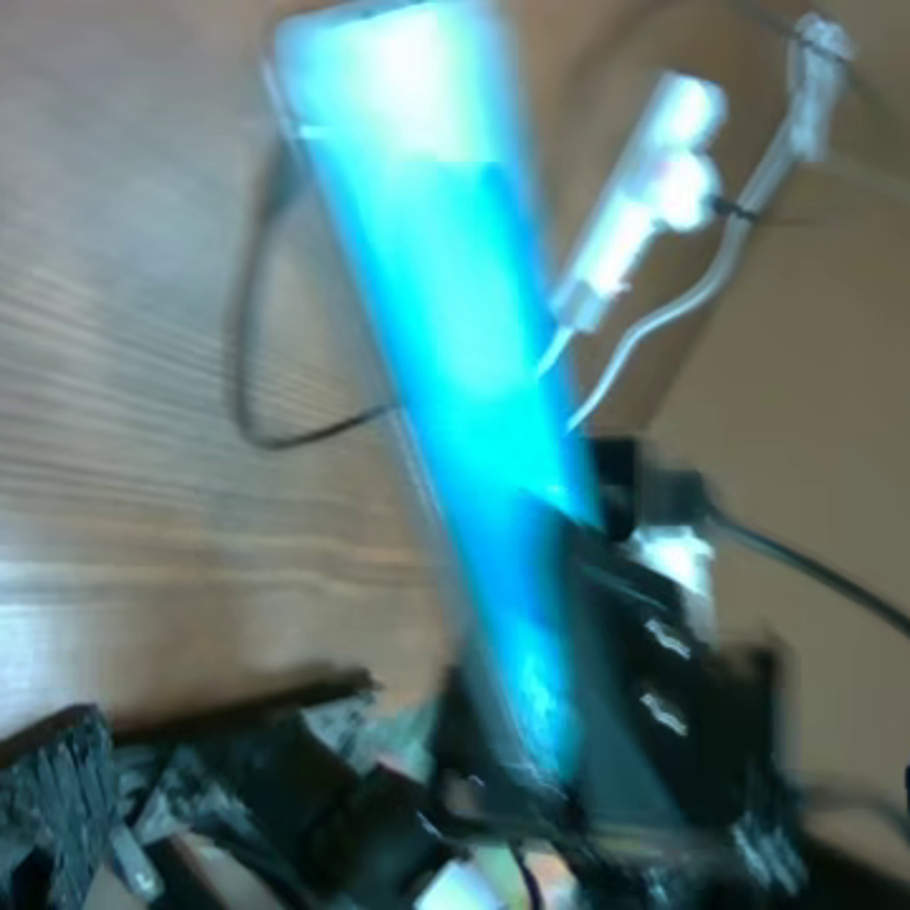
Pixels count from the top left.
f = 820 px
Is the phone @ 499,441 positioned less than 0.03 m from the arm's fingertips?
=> No
